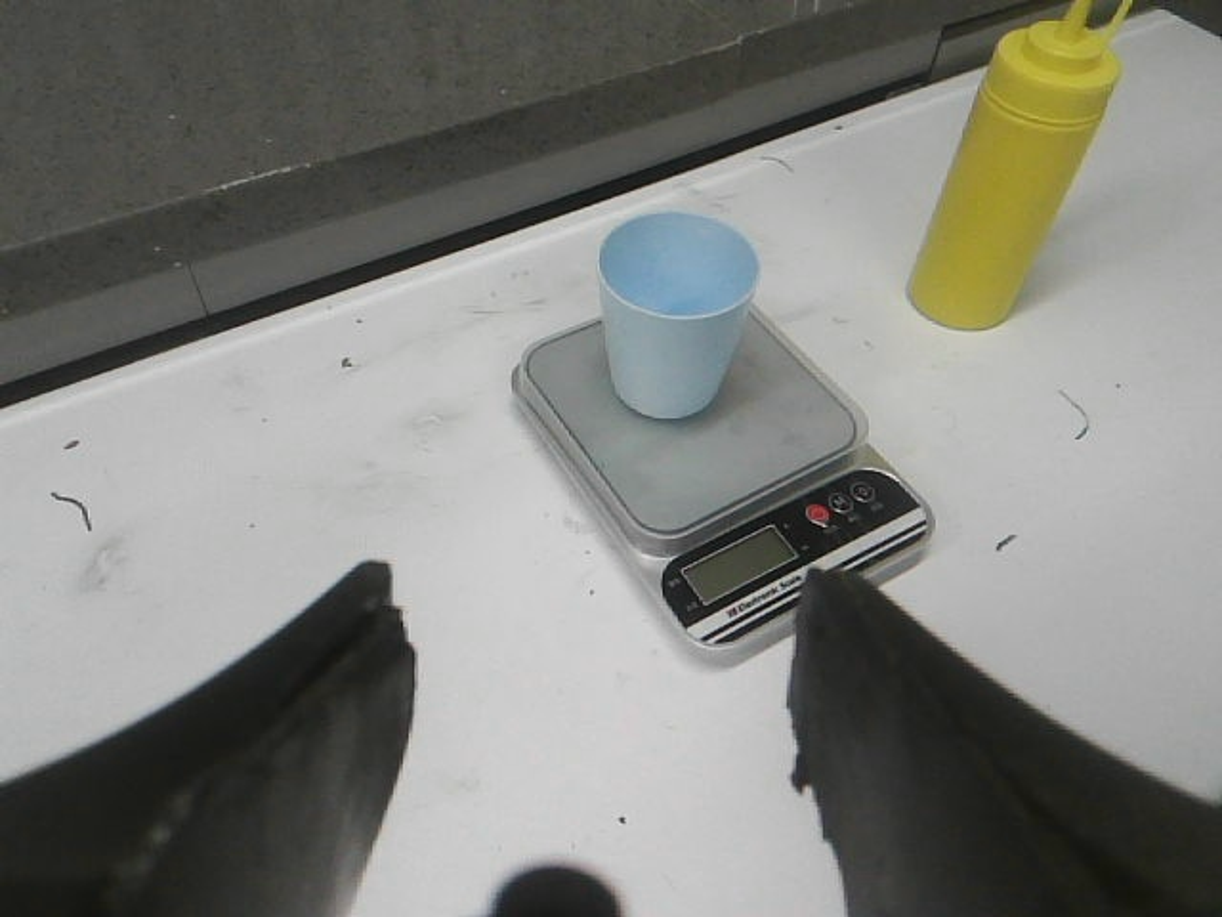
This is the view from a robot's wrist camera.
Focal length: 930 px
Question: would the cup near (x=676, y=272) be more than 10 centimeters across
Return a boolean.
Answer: false

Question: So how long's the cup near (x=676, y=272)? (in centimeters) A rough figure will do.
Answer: ~10 centimeters

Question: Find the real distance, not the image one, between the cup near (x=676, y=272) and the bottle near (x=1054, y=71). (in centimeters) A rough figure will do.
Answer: ~21 centimeters

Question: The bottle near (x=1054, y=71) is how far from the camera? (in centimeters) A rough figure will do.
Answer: ~46 centimeters

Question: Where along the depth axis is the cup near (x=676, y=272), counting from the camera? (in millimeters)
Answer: ~461 millimeters

